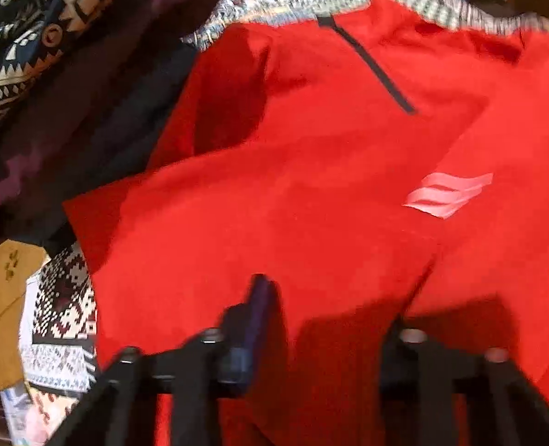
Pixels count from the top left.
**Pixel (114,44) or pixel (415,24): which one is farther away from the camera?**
Looks like pixel (415,24).

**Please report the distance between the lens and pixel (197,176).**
It's about 18.0 cm away.

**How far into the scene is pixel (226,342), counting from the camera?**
Depth: 8.0 cm.

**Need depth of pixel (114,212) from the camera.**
I'd say 18.4 cm.

